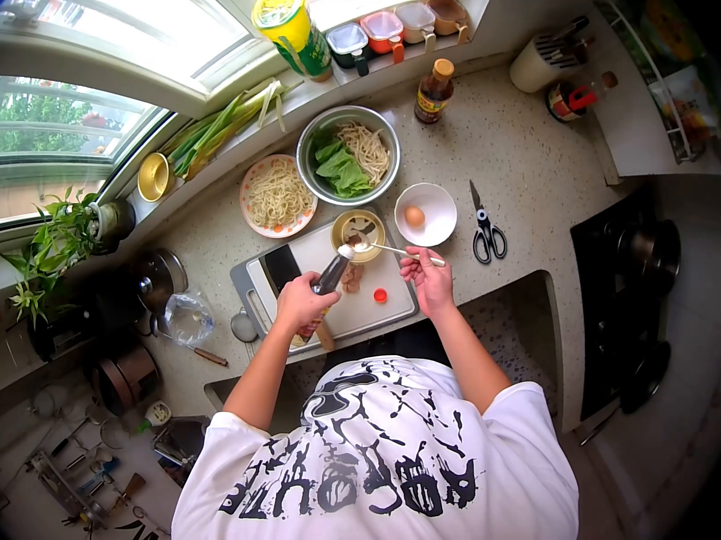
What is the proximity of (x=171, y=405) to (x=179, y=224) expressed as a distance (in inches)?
34.22

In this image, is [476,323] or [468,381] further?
[476,323]

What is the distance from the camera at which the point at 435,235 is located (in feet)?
1.945

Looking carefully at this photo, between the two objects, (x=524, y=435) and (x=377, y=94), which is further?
(x=377, y=94)

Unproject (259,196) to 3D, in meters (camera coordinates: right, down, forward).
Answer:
(-0.238, -0.175, 0.614)

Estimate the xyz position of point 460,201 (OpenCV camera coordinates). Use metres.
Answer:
(0.239, -0.160, 0.615)

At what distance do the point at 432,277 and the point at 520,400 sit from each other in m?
0.269

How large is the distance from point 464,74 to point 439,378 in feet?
2.307

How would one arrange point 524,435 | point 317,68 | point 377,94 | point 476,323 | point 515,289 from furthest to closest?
point 476,323
point 515,289
point 377,94
point 317,68
point 524,435

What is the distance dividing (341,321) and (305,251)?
0.647ft

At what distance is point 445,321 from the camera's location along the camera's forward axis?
487 millimetres

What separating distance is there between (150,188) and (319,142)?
452 millimetres

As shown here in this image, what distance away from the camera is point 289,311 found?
19.65 inches

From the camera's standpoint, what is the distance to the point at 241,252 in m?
0.710

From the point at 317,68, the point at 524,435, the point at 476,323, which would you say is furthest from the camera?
the point at 476,323

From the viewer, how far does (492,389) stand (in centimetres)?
41.7

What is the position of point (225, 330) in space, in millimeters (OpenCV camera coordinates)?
(-407, 187, 762)

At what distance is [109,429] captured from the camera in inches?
24.95

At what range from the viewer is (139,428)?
72.6 cm

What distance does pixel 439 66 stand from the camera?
334 mm

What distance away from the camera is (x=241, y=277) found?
2.331 feet

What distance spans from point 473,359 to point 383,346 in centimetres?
27.3

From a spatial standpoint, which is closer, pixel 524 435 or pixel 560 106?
pixel 524 435
